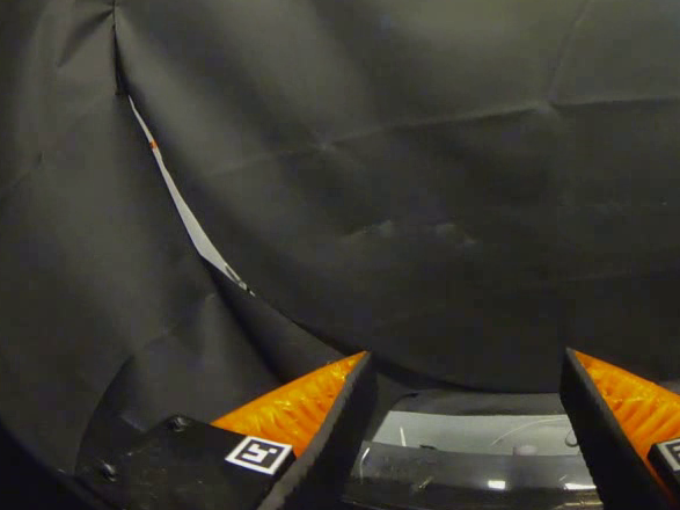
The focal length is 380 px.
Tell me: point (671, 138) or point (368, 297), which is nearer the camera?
point (671, 138)

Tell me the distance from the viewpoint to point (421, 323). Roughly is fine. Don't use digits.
seventy-two centimetres

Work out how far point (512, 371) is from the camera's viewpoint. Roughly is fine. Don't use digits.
eighty-two centimetres

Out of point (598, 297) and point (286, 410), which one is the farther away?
point (598, 297)

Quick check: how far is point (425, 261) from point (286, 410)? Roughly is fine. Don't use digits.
fifty-three centimetres

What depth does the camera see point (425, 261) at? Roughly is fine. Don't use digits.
sixty-two centimetres

